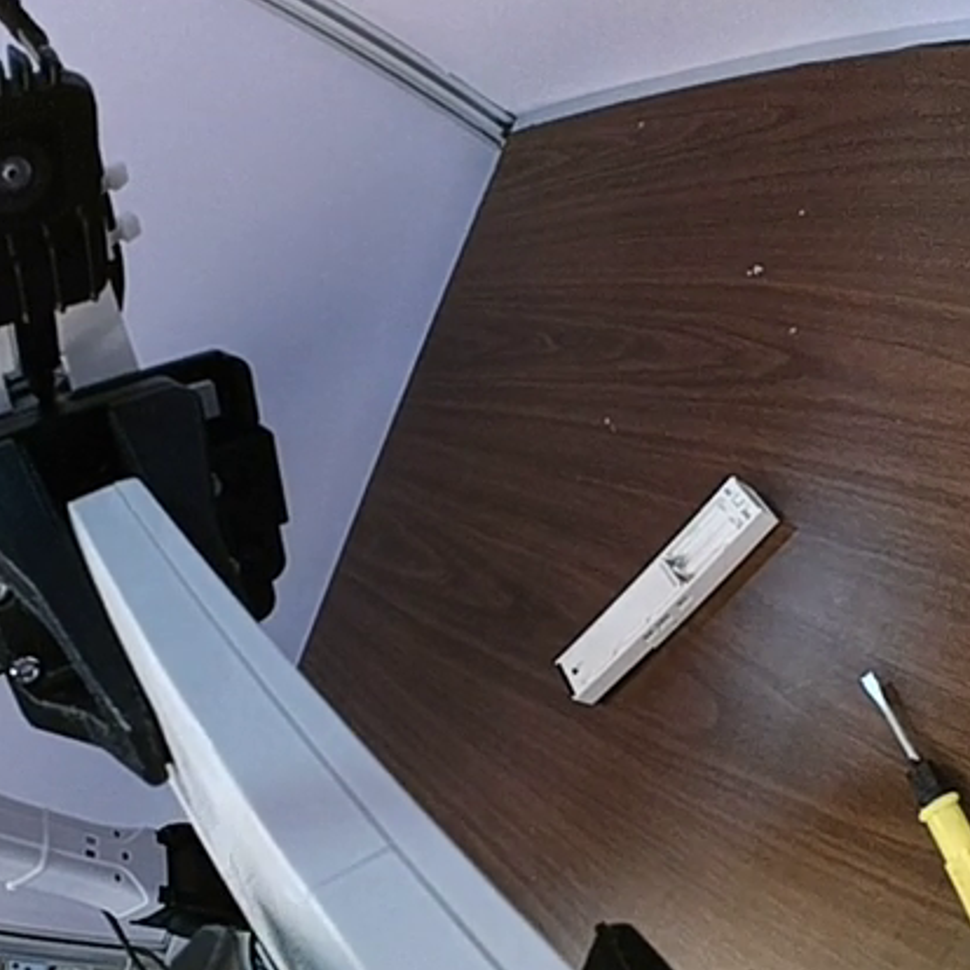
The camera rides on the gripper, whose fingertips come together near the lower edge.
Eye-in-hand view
Prompt: Whether the screwdriver near column 968, row 865 is to the gripper's right. Return a boolean.
Response: True

Prompt: Report the depth value at the screwdriver near column 968, row 865.
Response: 24.2 cm

